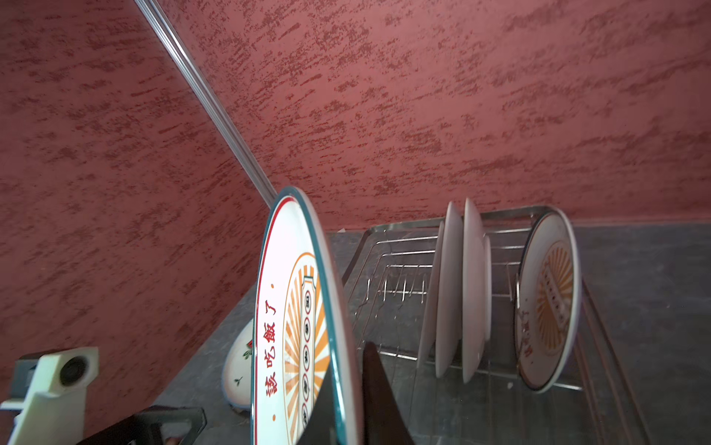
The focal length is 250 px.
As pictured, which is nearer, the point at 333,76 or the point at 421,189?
the point at 333,76

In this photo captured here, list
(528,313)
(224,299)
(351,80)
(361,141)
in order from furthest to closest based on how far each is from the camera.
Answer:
(224,299) > (361,141) > (351,80) > (528,313)

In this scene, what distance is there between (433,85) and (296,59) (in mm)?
290

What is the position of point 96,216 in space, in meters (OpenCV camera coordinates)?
(-0.545, 0.000, 0.534)

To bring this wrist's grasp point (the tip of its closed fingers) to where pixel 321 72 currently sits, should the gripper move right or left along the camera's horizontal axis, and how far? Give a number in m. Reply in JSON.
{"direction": "left", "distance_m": 0.059}

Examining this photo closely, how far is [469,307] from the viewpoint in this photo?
0.230 metres

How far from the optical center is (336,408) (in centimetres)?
6.2

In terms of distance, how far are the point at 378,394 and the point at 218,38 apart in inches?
29.58

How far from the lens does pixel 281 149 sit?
0.718 meters

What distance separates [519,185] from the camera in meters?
0.466

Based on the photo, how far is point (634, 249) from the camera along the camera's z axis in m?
0.366

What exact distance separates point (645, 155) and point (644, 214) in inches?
4.07

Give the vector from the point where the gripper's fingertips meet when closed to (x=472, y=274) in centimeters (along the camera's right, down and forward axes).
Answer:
(11.5, 0.1, 14.0)

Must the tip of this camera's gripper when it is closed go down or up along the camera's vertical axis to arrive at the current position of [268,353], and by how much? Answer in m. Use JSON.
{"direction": "down", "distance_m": 0.057}

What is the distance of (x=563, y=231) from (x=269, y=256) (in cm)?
28.5

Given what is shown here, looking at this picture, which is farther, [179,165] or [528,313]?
[179,165]

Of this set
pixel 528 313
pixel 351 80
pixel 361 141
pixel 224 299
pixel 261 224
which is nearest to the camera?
pixel 528 313

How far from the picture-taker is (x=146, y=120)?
612mm

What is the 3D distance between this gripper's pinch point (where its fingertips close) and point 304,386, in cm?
9.8

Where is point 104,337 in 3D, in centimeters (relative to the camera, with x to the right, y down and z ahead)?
(-53.0, 24.4, 53.4)

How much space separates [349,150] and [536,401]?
20.34 inches

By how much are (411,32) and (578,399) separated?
1.653 feet

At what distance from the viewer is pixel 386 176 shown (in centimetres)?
59.8

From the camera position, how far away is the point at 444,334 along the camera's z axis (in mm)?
256

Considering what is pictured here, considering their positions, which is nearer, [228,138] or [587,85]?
[587,85]

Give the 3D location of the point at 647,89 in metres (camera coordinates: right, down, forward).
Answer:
(0.383, -0.152, 0.321)

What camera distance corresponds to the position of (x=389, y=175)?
0.593 meters
